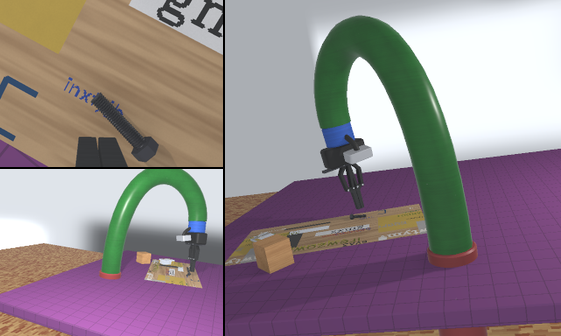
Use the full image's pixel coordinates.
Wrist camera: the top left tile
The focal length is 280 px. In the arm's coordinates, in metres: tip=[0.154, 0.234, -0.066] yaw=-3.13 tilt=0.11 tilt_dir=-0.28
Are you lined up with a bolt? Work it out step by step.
Bolt: at (130, 133)
Where the gripper would land: (98, 133)
Offset right in the image ≈ 0.017 m
Offset up in the image ≈ 0.005 m
Image right, in the arm's axes = (cos(yaw), sin(yaw)) = (cos(-3.13), sin(-3.13)) = (-1.000, -0.012)
Image up, in the arm's axes = (-sin(yaw), cos(yaw)) = (0.012, -1.000)
Move = offset right * image right + offset up * image up = 0.017 * (-1.000, -0.012) + 0.005 * (0.012, -1.000) = (-0.017, -0.005) m
Goal = tip + move = (0.154, 0.234) + (-0.017, -0.005) = (0.137, 0.229) m
Distance to move = sqrt((-0.017)^2 + (-0.005)^2) = 0.018 m
Lined up (within 0.02 m)? 0.018 < 0.02, so yes
